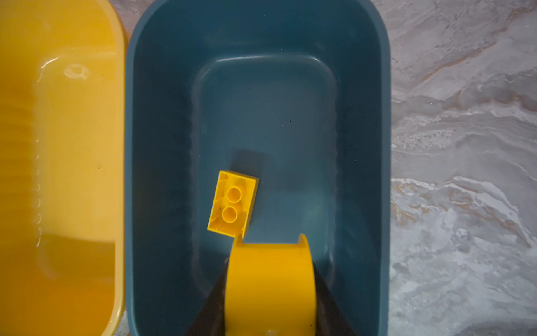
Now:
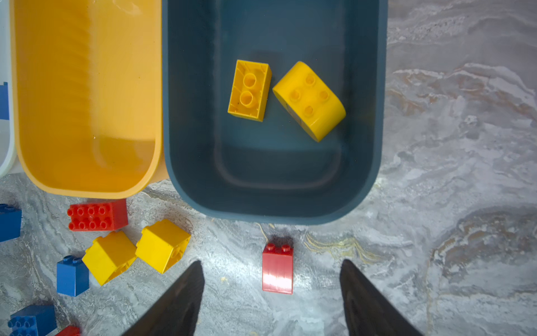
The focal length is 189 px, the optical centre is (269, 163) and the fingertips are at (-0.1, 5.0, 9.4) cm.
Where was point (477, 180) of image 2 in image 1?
[469, 294]
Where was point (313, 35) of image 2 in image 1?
[304, 139]
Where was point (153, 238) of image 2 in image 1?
out of view
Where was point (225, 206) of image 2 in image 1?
out of view
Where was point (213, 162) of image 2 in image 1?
[189, 272]
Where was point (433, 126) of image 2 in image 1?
[426, 238]
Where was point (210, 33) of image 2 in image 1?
[185, 127]
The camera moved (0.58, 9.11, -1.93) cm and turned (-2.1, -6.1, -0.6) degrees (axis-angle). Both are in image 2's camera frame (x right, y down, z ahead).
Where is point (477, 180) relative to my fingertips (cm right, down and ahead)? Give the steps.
In image 1: (469, 294)
Lens distortion: small
With the camera's turn undone = (469, 294) rotated by (2.1, 6.1, 0.6) degrees = (509, 303)
Shift in y = 303 - 180 = 123 px
Pixels from centre = 303 - 163 = 140 px
Depth = (focal length × move down - pixels from centre × move ahead) / shift = (189 × 9.11 - 140 × (-1.93)) / 123 = (1721.79 - (-270.2)) / 123 = 1991.99 / 123 = 16.2 cm
Right of the camera = (x - centre x) × depth / focal length = (477 - 269) × 16.2 / 189 = 17.8 cm
Down from the camera = (y - centre y) × depth / focal length = (180 - 163) × 16.2 / 189 = 1.5 cm
Offset = (right, down, depth) - fingertips = (17.8, 1.5, 16.2) - (-0.1, 5.0, 9.4) = (17.9, -3.5, 6.8) cm
Between the fingers? no
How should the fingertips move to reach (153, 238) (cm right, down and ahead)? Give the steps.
In image 1: out of view, so can't triangulate
Depth by eye ≈ 20.1 cm
Right of the camera ≈ -12.5 cm
Down from the camera ≈ 7.4 cm
Offset = (right, down, depth) - fingertips = (-12.5, 7.4, 20.1) - (-0.1, 5.0, 9.4) = (-12.4, 2.4, 10.7) cm
Between the fingers? no
